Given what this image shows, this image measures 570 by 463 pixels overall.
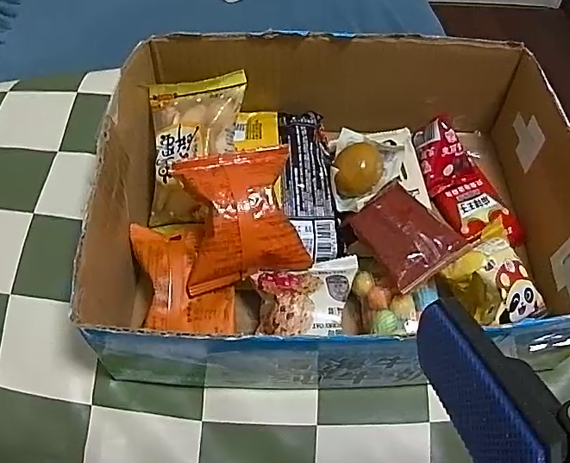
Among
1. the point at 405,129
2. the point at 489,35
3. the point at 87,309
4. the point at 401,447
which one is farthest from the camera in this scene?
the point at 489,35

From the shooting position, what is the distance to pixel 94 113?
47.0 centimetres

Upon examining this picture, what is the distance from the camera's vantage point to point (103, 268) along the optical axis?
31.5cm

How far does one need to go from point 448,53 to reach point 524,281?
195 mm

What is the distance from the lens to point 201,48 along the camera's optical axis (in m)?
0.398

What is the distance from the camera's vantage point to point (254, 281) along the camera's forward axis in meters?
0.359

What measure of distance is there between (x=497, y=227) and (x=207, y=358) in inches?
9.69

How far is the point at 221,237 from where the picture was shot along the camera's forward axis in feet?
1.094

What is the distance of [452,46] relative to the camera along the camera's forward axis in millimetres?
405

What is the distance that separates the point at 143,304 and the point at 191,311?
0.044 m

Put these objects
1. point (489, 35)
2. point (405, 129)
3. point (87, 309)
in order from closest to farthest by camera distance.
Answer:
point (87, 309), point (405, 129), point (489, 35)

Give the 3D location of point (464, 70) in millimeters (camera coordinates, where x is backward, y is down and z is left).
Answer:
(-425, -133, -159)

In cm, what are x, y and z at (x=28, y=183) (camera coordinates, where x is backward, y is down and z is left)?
(-42.0, -3.8, 22.3)

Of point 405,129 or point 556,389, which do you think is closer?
point 556,389

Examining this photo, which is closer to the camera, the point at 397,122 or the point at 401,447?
the point at 401,447

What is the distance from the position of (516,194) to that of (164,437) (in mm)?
347

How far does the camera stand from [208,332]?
0.353 meters

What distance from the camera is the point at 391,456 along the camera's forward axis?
0.336 m

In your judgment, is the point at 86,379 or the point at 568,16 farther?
the point at 568,16

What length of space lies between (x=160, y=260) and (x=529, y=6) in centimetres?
237.0

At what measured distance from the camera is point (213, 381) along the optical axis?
33.7cm

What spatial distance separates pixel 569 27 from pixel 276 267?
7.679 ft

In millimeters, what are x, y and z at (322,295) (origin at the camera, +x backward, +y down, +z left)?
(-349, 42, -25)
